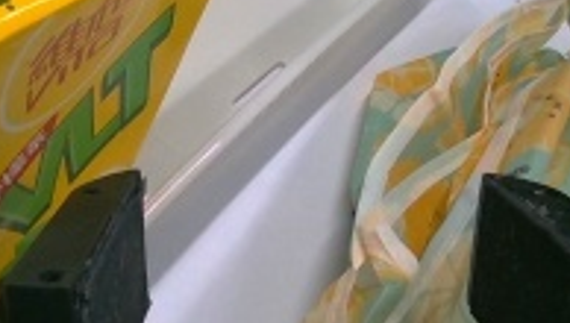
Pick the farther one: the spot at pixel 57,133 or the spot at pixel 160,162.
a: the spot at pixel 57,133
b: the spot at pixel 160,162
b: the spot at pixel 160,162
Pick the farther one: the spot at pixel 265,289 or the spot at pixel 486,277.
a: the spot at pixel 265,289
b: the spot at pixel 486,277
a: the spot at pixel 265,289
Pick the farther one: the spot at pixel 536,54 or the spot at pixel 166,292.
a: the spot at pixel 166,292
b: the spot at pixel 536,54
b: the spot at pixel 536,54
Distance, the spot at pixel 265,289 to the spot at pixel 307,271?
17 mm
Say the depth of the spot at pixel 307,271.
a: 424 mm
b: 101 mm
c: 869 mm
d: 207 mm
d: 207 mm
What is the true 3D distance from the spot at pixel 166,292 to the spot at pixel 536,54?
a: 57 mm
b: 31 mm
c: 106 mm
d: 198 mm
d: 198 mm
